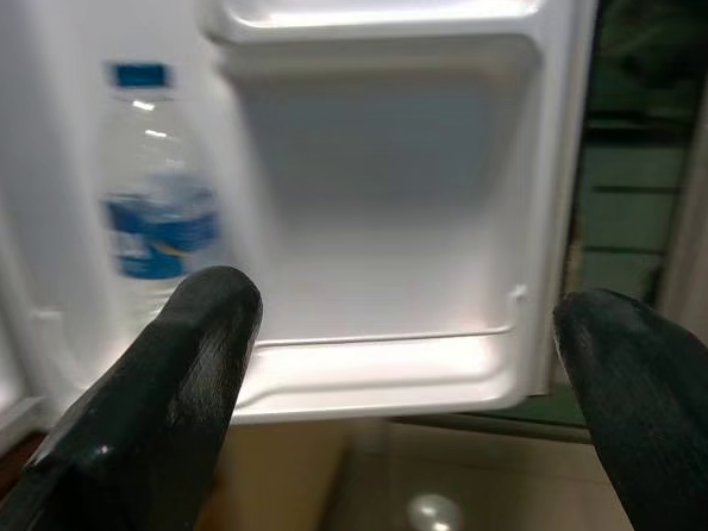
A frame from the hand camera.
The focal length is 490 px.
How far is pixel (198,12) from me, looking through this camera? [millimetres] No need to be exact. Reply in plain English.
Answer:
Estimated at 298 mm.
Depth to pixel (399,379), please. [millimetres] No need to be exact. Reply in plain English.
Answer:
It's roughly 376 mm from the lens.
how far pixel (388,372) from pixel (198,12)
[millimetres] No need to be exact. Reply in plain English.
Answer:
~281 mm
